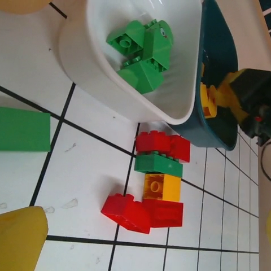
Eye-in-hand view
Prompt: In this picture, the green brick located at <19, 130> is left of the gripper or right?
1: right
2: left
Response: 2

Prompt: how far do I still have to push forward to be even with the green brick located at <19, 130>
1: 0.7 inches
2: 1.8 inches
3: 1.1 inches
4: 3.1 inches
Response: 4

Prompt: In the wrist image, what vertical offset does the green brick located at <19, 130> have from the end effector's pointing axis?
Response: 0.2 inches up

